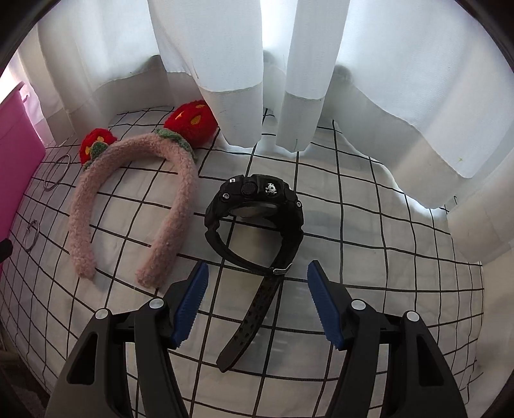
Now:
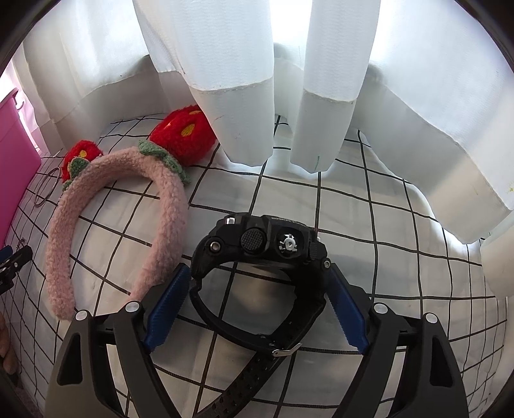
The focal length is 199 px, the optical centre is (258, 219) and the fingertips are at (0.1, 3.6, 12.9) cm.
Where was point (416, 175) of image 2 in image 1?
[380, 153]
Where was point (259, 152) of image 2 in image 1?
[250, 138]
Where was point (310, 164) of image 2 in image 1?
[290, 146]
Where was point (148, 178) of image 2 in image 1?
[162, 158]
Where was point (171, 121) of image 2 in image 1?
[181, 112]
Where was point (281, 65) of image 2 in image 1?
[269, 68]
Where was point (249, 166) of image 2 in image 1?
[243, 147]
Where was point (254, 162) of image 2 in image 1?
[247, 144]
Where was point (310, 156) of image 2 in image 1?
[291, 140]
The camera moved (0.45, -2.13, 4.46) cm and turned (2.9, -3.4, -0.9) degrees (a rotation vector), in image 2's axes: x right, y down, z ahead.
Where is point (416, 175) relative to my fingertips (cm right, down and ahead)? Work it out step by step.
Same point in image 1: (380, 153)
Lens distortion: too large to triangulate
Depth by eye ≈ 13.5 cm
Right of the camera ≈ 14.5 cm
Down from the camera ≈ -4.1 cm
Offset = (right, down, depth) − fingertips = (14.5, -4.1, 13.5) − (0.1, 3.6, 12.9) = (14.4, -7.7, 0.6) cm
Would the fingertips close on that exact spot? no
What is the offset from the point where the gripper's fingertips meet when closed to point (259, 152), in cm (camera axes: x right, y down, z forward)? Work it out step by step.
Same point in image 1: (250, 138)
Lens distortion: small
With the camera's turn undone = (250, 138) rotated by (-2.9, 3.4, 0.9) degrees = (263, 150)
Shift in x = 263 − 259 = 4 px, too small to triangulate
Depth by eye ≈ 13.7 cm
Right of the camera ≈ 0.1 cm
Down from the camera ≈ -4.8 cm
Offset = (right, down, depth) − fingertips = (0.1, -4.8, 13.7) − (0.1, 3.6, 12.9) = (0.0, -8.4, 0.8) cm
Would the fingertips close on that exact spot? no
